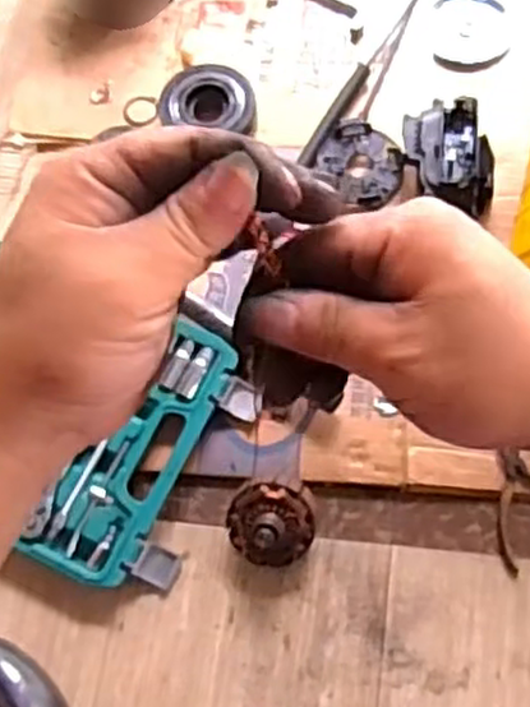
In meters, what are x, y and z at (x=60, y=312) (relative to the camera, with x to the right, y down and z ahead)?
(-0.060, -0.012, 0.269)

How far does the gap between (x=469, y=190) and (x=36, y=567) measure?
0.543 meters

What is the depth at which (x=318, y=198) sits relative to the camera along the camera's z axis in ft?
0.954

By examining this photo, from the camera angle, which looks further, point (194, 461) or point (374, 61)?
point (374, 61)

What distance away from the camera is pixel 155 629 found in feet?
2.671

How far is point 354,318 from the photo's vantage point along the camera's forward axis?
0.958 feet

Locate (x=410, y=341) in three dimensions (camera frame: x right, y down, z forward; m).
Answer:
(0.046, -0.004, 0.281)

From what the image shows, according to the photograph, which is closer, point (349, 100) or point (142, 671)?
point (142, 671)

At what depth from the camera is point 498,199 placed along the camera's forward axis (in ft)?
3.004

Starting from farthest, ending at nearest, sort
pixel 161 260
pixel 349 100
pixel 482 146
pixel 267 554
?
pixel 349 100 > pixel 482 146 > pixel 267 554 > pixel 161 260

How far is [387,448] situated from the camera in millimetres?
838

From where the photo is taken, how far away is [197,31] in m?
1.068

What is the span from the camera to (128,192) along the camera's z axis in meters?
0.282

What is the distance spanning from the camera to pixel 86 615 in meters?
0.823

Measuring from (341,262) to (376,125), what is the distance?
0.715 meters

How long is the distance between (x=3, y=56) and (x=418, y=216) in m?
0.936

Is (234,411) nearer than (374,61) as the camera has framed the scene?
Yes

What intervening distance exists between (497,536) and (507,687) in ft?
0.416

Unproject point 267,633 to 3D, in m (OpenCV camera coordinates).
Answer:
(0.003, 0.247, 0.806)

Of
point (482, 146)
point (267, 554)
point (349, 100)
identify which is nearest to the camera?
point (267, 554)

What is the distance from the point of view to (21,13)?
110.9 centimetres

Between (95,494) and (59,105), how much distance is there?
458 millimetres

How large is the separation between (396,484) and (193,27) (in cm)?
60.1
